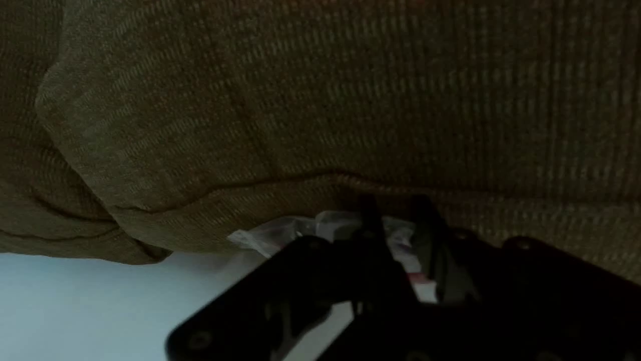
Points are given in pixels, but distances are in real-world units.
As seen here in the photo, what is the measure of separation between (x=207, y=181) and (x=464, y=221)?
151 millimetres

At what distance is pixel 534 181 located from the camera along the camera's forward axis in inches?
5.78

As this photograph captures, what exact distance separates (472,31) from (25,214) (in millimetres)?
397

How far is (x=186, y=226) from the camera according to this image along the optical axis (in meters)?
0.267

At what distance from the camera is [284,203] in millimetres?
221

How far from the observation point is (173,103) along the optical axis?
0.651 feet

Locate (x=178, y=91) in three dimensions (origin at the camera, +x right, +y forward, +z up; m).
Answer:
(-0.075, 0.192, 0.047)

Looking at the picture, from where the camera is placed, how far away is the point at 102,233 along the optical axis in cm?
35.3

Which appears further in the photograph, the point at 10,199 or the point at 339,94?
the point at 10,199

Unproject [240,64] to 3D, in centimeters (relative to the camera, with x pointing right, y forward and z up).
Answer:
(-3.8, 16.8, 5.4)

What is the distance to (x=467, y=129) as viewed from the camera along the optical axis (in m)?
0.142

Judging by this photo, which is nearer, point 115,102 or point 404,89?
point 404,89

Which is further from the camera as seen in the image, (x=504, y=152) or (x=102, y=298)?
(x=102, y=298)

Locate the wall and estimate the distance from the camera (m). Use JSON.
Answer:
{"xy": [100, 311], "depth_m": 0.493}

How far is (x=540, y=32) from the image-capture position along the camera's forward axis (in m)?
0.117

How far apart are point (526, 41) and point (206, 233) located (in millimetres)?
231

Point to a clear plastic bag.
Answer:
(338, 220)

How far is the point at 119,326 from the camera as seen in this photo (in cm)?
47.8

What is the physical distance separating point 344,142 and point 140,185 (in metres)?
0.158
